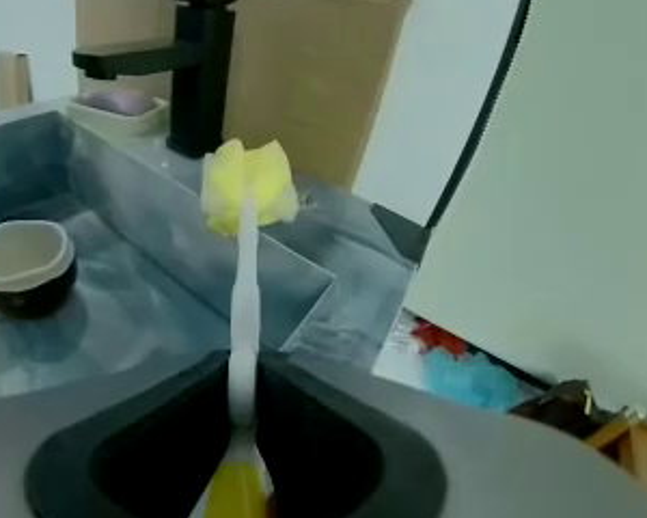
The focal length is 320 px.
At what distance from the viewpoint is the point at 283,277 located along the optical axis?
0.26 m

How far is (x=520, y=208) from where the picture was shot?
0.48 m

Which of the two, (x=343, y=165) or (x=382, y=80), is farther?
(x=343, y=165)

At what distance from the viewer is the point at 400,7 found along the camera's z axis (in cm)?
23.3

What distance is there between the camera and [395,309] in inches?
9.02

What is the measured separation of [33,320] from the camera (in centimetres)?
24.2

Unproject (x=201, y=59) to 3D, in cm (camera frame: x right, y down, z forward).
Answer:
(-10.2, -17.2, 23.2)

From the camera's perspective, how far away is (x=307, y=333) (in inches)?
7.64

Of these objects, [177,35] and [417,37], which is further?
[417,37]

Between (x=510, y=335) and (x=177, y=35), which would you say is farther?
(x=510, y=335)

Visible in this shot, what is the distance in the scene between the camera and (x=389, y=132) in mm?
313

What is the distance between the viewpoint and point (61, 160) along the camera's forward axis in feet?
1.14

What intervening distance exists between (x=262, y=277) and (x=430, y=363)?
524 mm

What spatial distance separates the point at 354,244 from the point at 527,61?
0.36 m

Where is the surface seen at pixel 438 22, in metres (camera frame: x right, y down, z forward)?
(0.113, -0.200, 0.240)

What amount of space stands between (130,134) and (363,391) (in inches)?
13.86

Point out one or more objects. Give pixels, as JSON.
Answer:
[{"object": "white stem", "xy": [242, 322]}]

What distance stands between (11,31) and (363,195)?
1.10m
